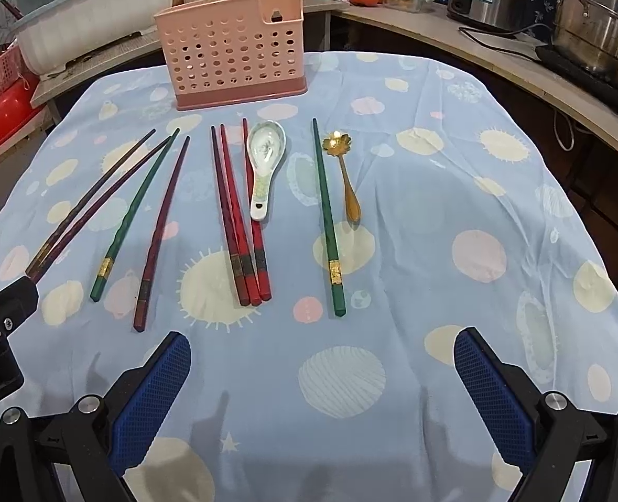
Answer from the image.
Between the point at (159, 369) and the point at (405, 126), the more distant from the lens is the point at (405, 126).
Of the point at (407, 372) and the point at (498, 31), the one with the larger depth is the point at (498, 31).
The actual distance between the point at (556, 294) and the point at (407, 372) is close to 5.6 inches.
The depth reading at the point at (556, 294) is 7.8 inches.
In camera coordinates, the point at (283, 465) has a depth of 5.8 inches.
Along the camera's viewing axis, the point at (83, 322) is 8.0 inches out.
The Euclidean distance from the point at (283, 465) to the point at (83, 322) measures 7.1 inches.
